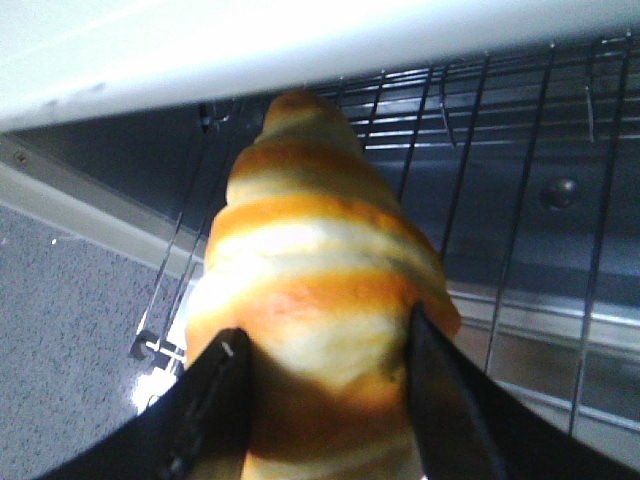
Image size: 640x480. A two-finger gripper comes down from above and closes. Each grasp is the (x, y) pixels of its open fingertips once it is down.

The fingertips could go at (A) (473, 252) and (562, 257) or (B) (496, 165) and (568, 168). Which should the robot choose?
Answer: B

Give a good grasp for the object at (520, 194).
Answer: [[497, 186], [556, 187]]

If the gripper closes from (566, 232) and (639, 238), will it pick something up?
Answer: Yes

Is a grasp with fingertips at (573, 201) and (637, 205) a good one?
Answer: Yes

